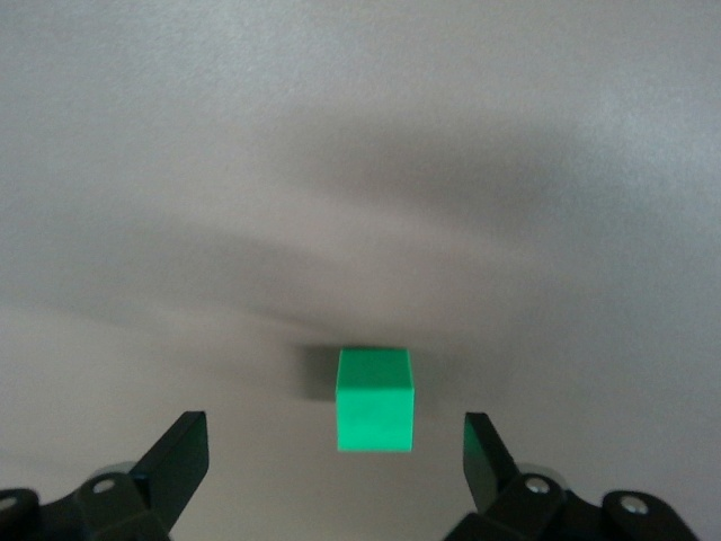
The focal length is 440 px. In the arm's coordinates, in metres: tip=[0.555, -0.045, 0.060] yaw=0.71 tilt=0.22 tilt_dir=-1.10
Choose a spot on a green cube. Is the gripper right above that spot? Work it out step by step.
Green cube: pixel (374, 388)
Where the gripper would land: (341, 407)
Gap right in the picture ≈ 0.014 m
Gap up in the picture ≈ 0.007 m
Picture right, in the arm's axes = (cos(yaw), sin(yaw)) = (cos(0.71), sin(0.71)) = (0.758, 0.652)
Picture up, in the arm's axes = (-sin(yaw), cos(yaw)) = (-0.652, 0.758)
Move = gap right × picture right + gap up × picture up = 0.014 × (0.758, 0.652) + 0.007 × (-0.652, 0.758) = (0.006, 0.014) m
Target = tip + move = (0.555, -0.045) + (0.006, 0.014) = (0.561, -0.031) m
Length of the move = √(0.006² + 0.014²) = 0.015 m
Lined up (within 0.02 m)? 0.015 < 0.02, so yes
